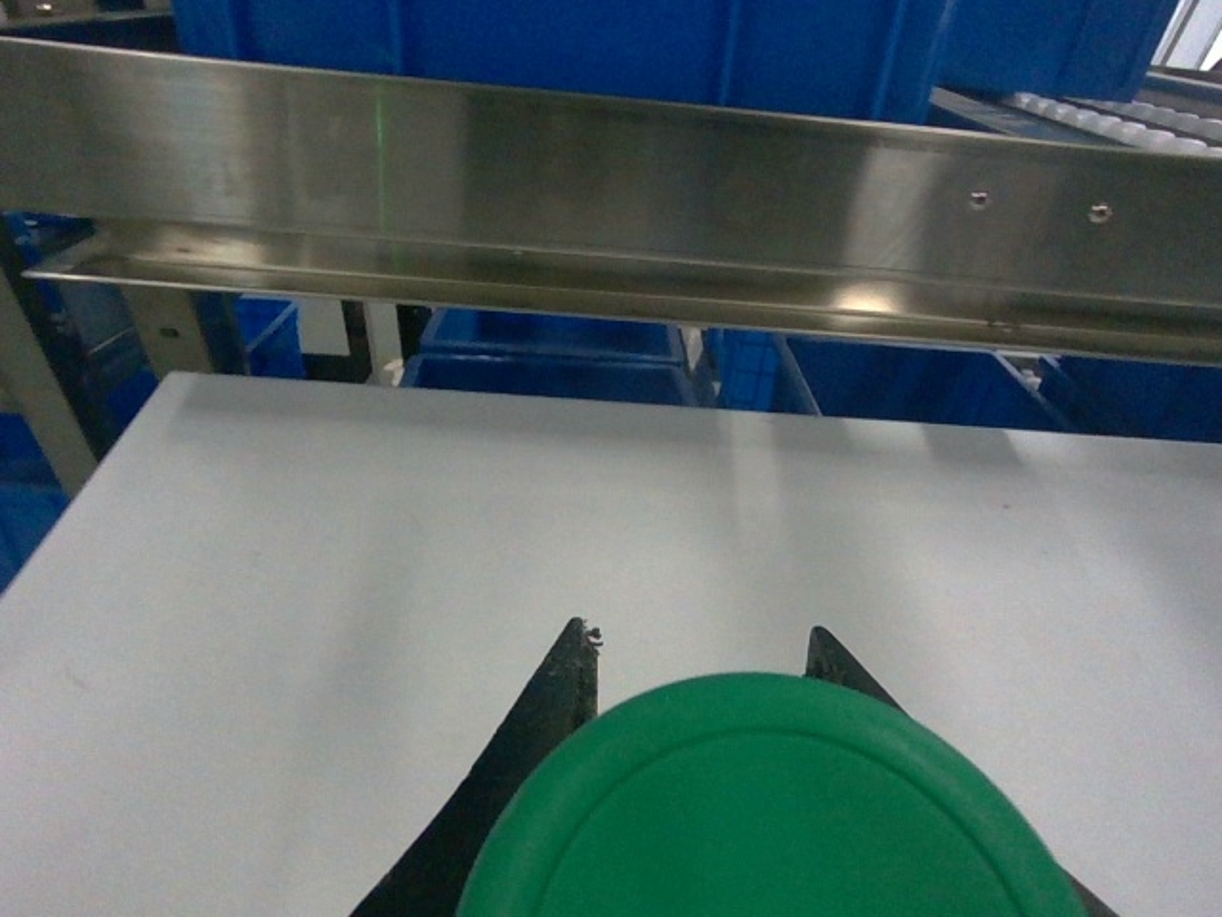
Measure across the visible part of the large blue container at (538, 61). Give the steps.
Actual size ≈ 29.2 cm
Edges: (266, 61), (938, 61)
Size in pixels = 938 − 266 = 672 px
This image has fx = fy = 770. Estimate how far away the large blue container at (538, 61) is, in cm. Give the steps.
Depth = focal length × actual size ÷ size in pixels = 770 × 29.2 ÷ 672 = 33.5 cm
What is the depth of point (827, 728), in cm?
6.5
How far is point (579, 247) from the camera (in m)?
0.362
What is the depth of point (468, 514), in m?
0.398
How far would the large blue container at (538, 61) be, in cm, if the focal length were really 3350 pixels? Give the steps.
Depth = focal length × actual size ÷ size in pixels = 3350 × 29.2 ÷ 672 = 145.6 cm
